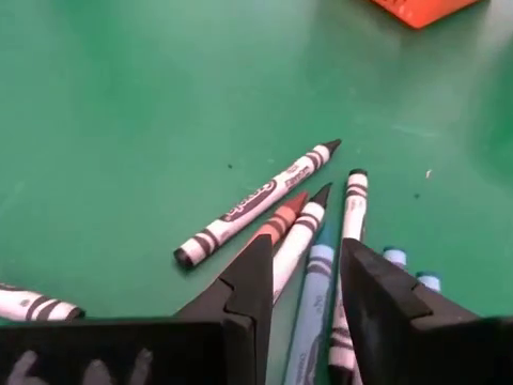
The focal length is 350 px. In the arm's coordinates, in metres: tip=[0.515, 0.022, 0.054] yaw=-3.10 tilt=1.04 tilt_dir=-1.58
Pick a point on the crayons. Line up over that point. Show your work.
Crayons: at (297, 231)
Spot straight below the gripper: (299, 282)
Error right in the image ≈ 0.000 m
Error up in the image ≈ 0.019 m
Image right, in the arm's axes = (cos(yaw), sin(yaw)) = (cos(-3.10), sin(-3.10)) = (-0.999, -0.042)
Image up, in the arm's axes = (-sin(yaw), cos(yaw)) = (0.042, -0.999)
Move = error right * image right + error up * image up = 0.000 * (-0.999, -0.042) + 0.019 * (0.042, -0.999) = (0.001, -0.019) m
New position = tip + move = (0.515, 0.022) + (0.001, -0.019) = (0.516, 0.003) m
Distance to move = sqrt(0.001^2 + (-0.019)^2) = 0.019 m
Already lined up (within 0.02 m)? 0.019 < 0.02, so yes
